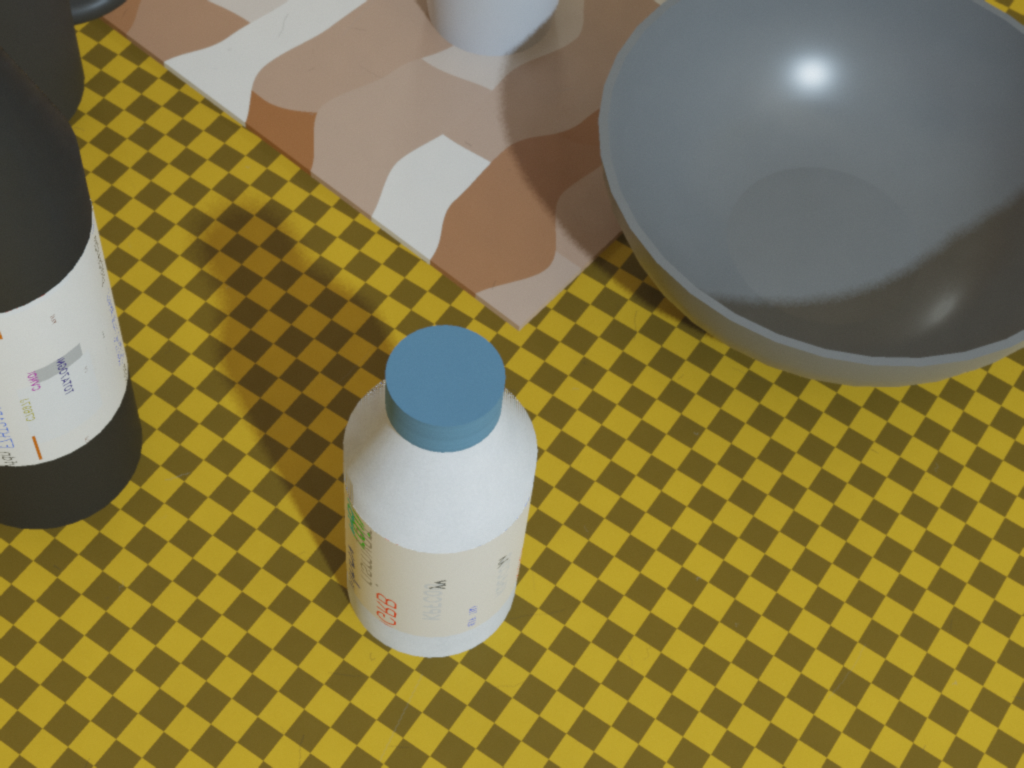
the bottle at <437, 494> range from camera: 43 centimeters
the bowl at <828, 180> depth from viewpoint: 61 centimeters
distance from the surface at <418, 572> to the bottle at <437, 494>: 4 centimeters
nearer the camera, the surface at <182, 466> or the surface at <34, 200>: the surface at <34, 200>
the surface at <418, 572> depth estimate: 46 centimeters
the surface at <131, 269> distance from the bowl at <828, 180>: 25 centimeters
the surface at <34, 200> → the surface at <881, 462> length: 29 centimeters
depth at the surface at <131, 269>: 58 centimeters
